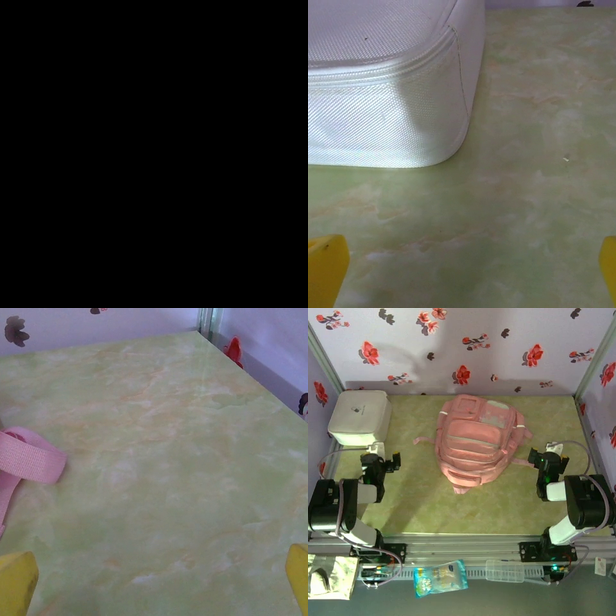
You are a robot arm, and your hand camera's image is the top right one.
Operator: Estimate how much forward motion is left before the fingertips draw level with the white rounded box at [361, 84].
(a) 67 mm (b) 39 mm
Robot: a
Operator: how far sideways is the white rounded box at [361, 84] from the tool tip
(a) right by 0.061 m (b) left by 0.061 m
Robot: b
